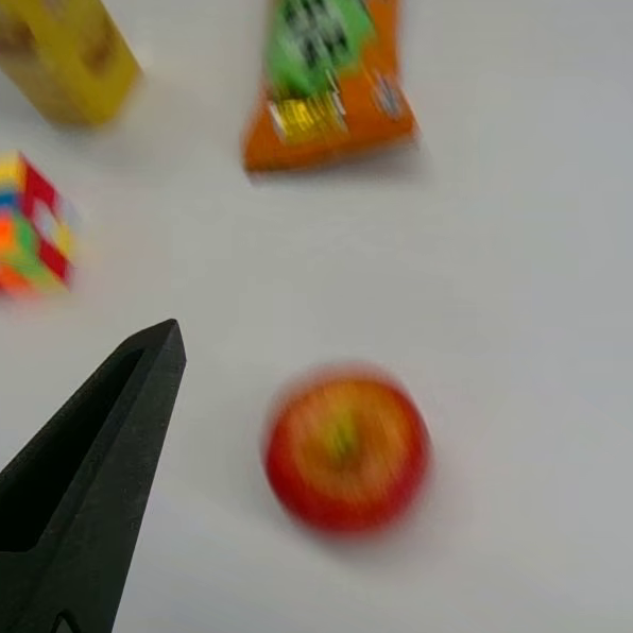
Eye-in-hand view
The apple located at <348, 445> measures 3.0 inches across.
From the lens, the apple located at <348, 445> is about 12.3 inches away.
